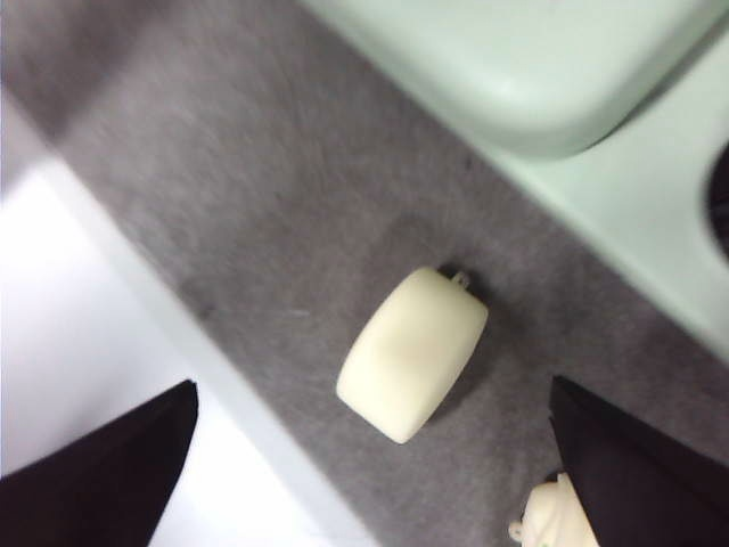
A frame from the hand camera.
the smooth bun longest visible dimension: 7.0 cm
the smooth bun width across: 3.7 cm
